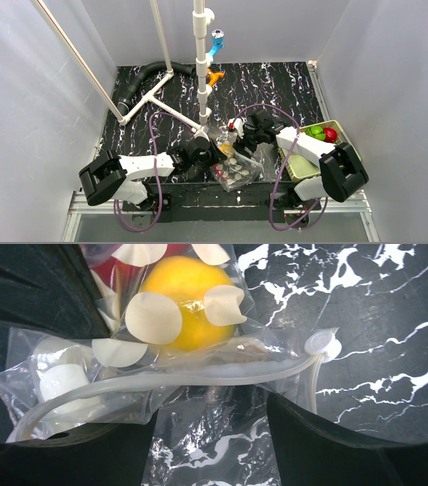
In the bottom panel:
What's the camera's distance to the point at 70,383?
That's 4.4 inches.
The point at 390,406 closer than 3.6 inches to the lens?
No
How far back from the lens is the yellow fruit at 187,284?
It's roughly 4.5 inches from the lens.
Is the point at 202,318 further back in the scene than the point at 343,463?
Yes
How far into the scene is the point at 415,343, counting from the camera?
The camera is 6.4 inches from the point at 415,343.
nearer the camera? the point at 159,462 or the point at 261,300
The point at 261,300 is nearer the lens.
